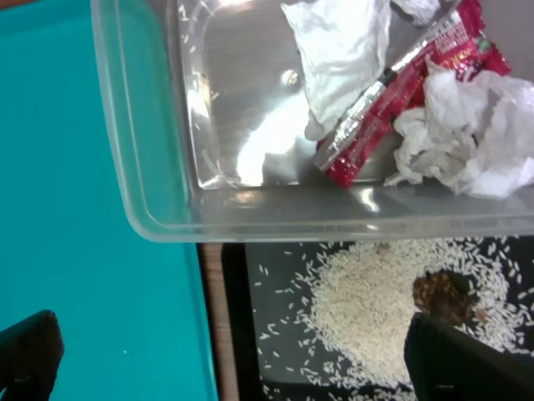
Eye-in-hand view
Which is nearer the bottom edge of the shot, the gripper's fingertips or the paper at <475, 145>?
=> The gripper's fingertips.
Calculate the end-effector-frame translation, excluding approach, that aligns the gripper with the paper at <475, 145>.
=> 13.2 cm right, 1.7 cm up.
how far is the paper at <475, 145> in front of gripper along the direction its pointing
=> Approx. 11.9 cm.
